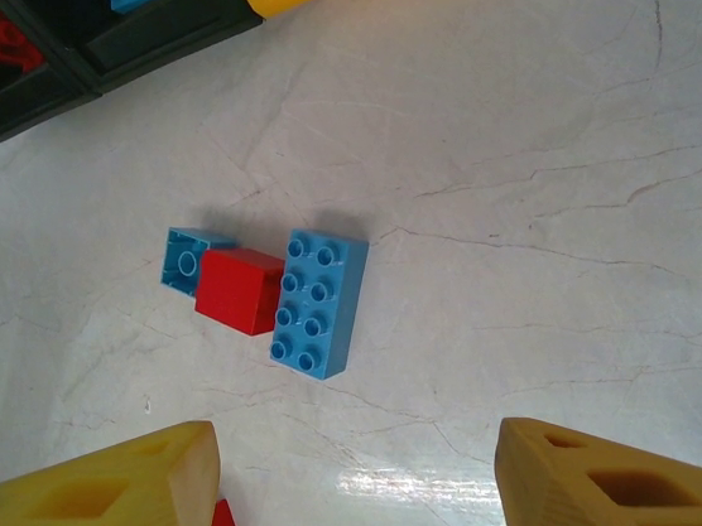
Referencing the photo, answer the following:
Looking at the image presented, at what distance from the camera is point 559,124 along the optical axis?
187mm

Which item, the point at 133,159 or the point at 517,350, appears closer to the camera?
the point at 517,350

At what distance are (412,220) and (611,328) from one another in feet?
0.292

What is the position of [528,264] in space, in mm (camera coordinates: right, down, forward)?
(70, 0, 195)

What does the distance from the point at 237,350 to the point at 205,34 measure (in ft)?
0.529

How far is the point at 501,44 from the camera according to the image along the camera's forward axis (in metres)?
0.196

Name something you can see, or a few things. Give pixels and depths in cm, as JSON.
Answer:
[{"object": "pale marbled table", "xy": [556, 208], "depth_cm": 18.9}, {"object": "blue oblong brick", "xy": [317, 303], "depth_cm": 22.2}, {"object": "small blue brick", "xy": [183, 260], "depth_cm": 26.2}, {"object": "red square brick", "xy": [241, 289], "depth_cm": 22.8}]

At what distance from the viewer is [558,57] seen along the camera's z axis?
18.6 centimetres

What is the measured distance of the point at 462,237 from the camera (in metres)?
0.208

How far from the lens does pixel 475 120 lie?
203 mm

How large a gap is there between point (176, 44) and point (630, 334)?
23.7 cm

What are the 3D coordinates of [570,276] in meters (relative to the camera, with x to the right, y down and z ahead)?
(0.083, 0.005, 0.188)

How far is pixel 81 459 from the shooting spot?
0.244 ft

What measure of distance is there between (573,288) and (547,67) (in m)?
0.085

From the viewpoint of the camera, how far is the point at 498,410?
203mm

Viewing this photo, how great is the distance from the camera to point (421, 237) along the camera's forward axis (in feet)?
0.711

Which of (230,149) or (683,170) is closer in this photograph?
(683,170)

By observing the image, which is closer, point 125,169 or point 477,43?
point 477,43
